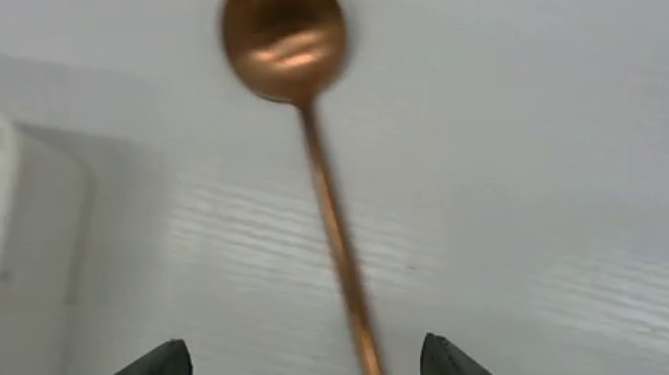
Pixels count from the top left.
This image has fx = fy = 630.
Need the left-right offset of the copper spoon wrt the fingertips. 1.0 cm left
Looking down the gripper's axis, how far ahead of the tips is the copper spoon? 13.9 cm
